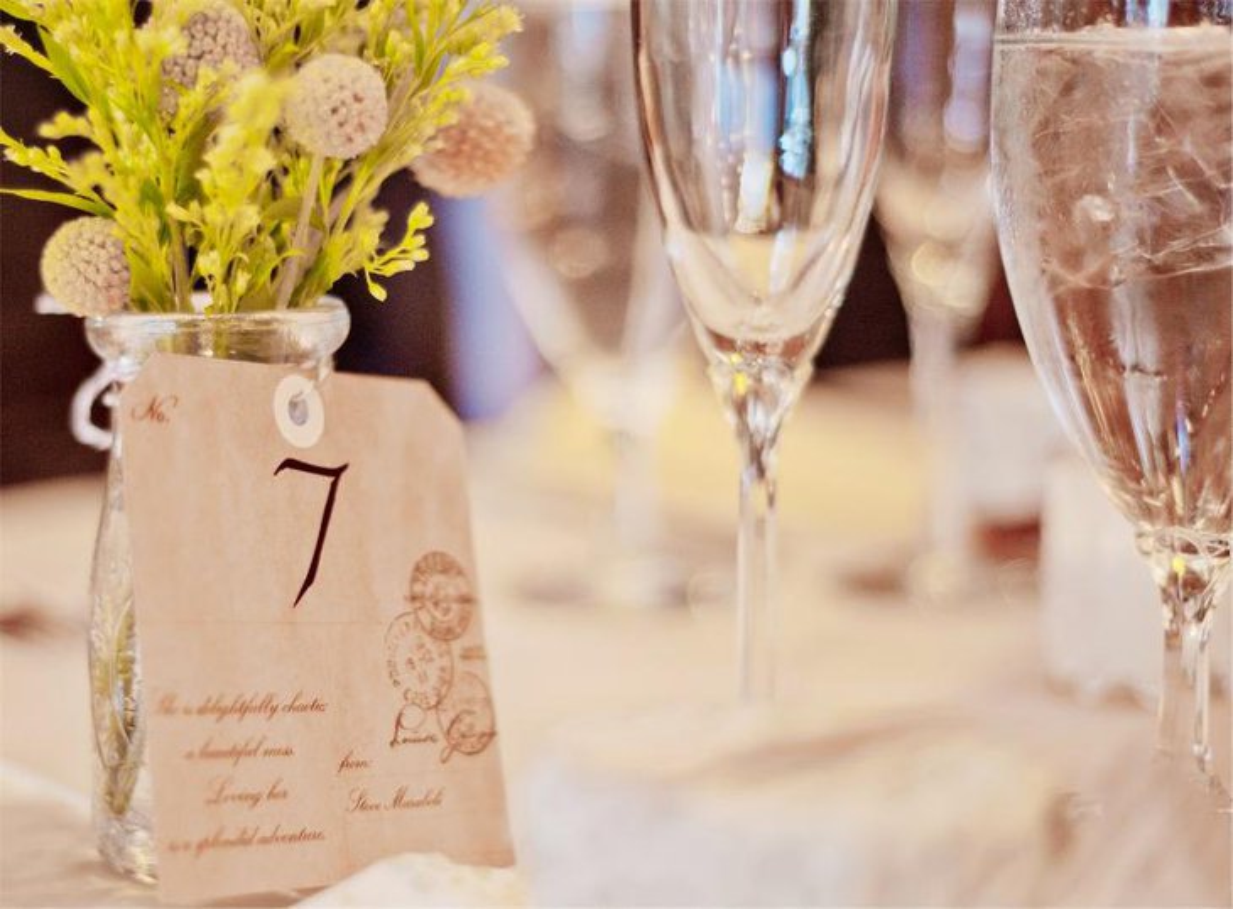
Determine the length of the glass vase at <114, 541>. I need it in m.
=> 0.135 meters
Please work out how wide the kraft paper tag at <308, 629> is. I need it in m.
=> 0.083 meters
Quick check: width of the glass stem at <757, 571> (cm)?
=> 1.0 centimeters
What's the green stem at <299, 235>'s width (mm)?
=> 3 millimeters
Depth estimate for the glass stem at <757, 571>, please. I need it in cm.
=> 68.0 centimeters
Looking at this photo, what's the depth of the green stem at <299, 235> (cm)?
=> 61.7 centimeters
